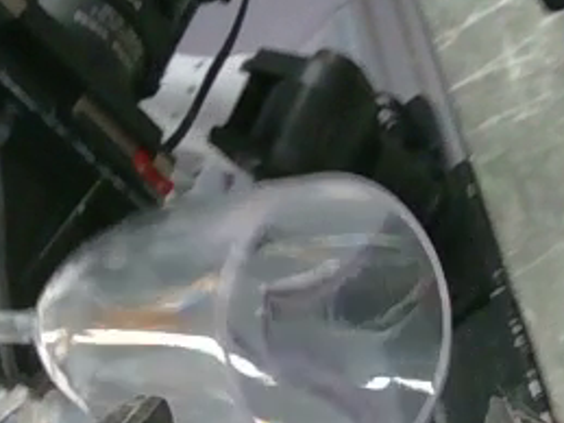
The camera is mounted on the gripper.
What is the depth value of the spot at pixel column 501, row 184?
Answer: About 576 mm
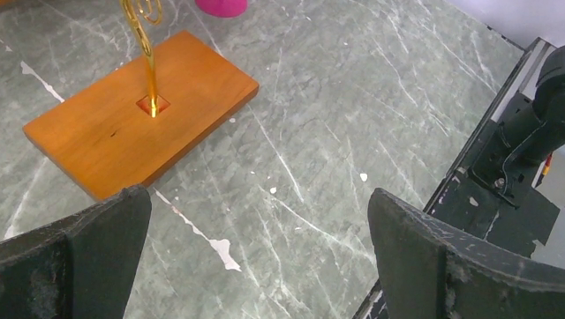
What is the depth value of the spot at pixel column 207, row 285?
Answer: About 330 mm
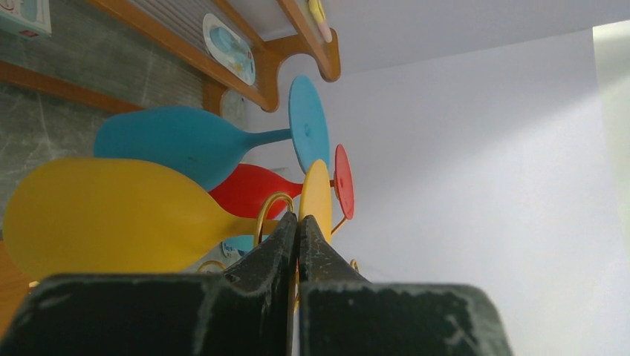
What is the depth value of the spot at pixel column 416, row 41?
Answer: About 718 mm
